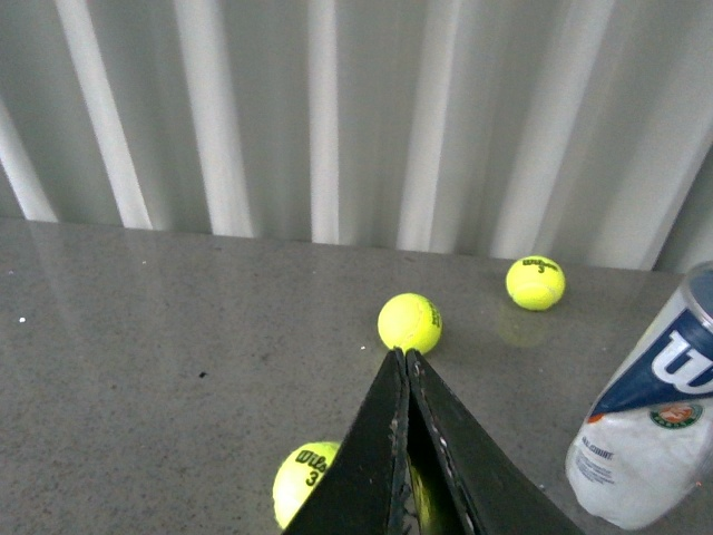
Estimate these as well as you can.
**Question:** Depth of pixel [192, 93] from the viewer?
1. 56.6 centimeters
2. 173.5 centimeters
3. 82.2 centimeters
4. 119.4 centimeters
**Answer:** 1.

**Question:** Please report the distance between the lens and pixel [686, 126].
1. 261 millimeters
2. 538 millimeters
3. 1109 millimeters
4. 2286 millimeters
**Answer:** 2.

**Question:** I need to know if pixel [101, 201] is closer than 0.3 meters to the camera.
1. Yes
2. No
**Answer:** 2.

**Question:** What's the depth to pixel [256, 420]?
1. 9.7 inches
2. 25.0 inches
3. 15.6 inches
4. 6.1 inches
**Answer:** 3.

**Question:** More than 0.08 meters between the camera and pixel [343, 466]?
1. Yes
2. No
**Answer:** 2.

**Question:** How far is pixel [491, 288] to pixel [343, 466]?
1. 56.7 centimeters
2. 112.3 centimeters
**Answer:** 1.

